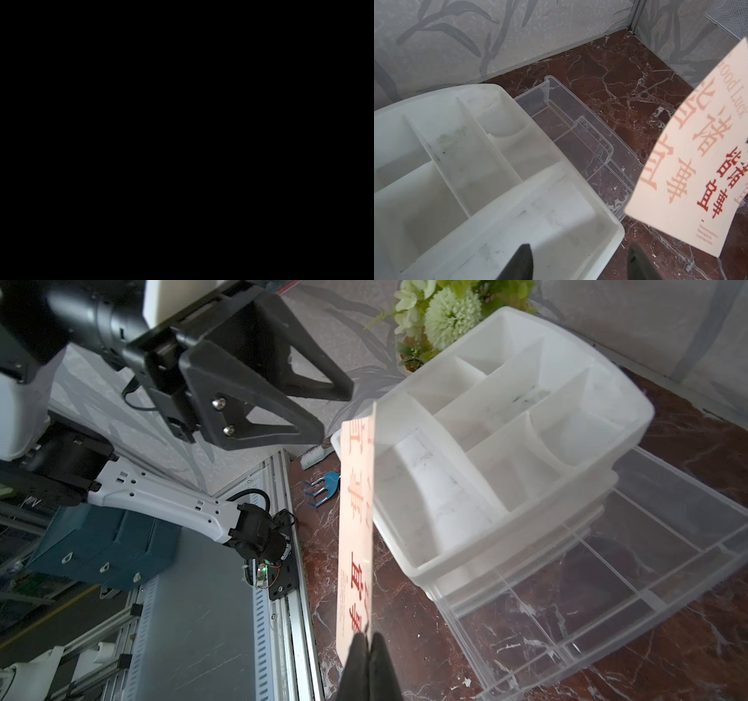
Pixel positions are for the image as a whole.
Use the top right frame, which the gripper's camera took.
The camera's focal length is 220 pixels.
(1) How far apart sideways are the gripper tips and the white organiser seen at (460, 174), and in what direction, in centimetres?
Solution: 13.4 cm to the left
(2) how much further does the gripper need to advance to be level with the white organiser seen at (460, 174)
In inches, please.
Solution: 5.2 in
